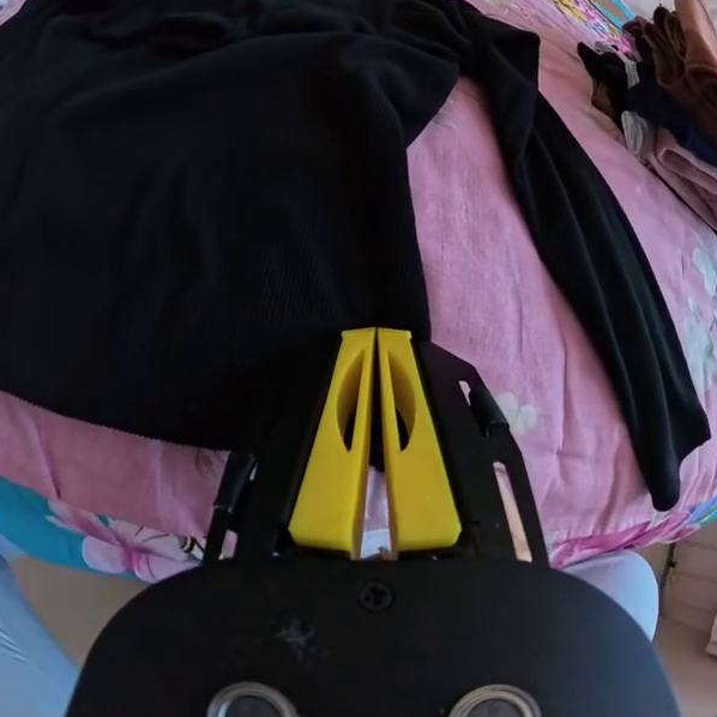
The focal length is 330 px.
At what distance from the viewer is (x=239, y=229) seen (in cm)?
15.4

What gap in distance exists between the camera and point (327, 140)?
0.544 ft

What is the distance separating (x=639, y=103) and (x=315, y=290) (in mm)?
444

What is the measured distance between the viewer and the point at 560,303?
7.58 inches

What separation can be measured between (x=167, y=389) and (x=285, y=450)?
94 mm

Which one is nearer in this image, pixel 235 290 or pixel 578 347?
pixel 235 290

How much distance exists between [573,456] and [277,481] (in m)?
0.191

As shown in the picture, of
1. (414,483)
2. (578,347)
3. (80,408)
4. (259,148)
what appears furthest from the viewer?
(578,347)

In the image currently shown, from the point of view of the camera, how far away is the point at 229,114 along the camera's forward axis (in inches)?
6.27

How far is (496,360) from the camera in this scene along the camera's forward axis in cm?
17.6

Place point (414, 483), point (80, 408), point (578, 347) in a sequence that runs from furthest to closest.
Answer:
point (578, 347), point (80, 408), point (414, 483)

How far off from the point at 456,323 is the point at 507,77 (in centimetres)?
21.1

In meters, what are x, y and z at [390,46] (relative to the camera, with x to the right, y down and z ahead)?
(0.019, -0.224, 0.176)

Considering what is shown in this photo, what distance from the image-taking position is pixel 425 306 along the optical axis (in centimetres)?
16.4

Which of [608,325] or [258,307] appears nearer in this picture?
[258,307]

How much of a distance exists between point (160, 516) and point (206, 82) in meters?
0.251

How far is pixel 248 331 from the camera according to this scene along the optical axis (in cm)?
14.9

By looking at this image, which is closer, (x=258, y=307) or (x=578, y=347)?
(x=258, y=307)

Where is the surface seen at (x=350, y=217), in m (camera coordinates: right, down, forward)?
(-0.005, -0.072, 0.164)

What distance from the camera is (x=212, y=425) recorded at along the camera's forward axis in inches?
5.61

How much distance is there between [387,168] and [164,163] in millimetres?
125

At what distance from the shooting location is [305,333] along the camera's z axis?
0.154m

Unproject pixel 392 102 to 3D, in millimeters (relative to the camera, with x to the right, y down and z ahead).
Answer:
(20, -161, 174)
